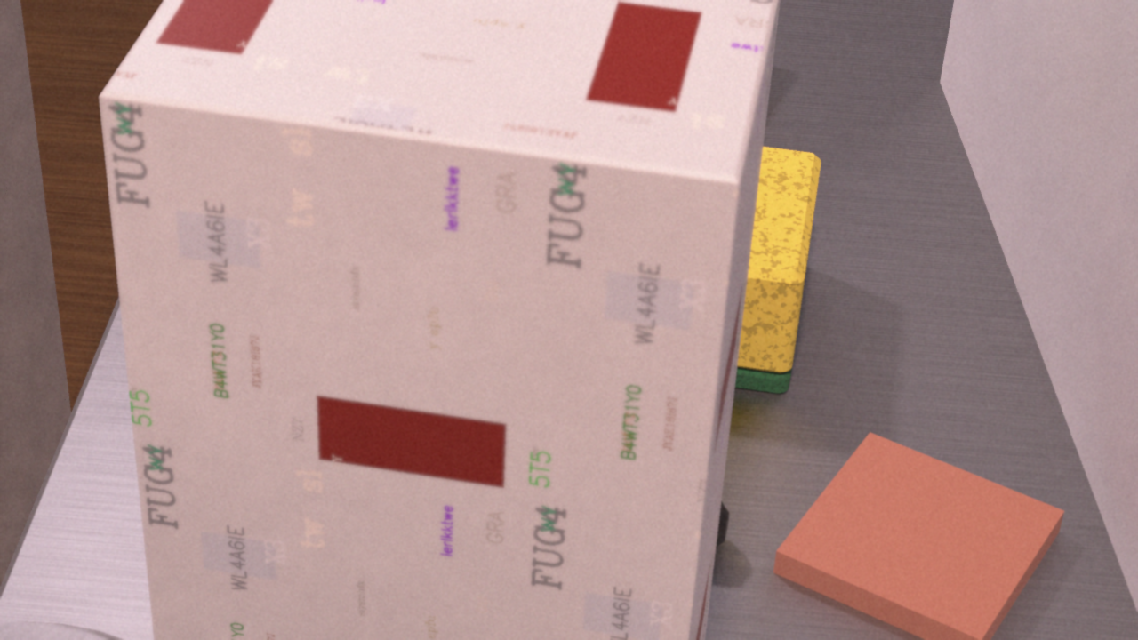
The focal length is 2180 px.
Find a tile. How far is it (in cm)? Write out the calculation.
Pixel: (919, 543)
Edges: (818, 497), (1022, 587)
Size in pixels = sqrt((1022 - 818)**2 + (587 - 497)**2) = 223 px
Actual size ~ 5.2 cm
Depth = focal length * actual size / size in pixels = 2180 * 5.2 / 223 = 50.8 cm
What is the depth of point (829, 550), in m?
0.51
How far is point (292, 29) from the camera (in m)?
0.36
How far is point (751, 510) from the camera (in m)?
0.53
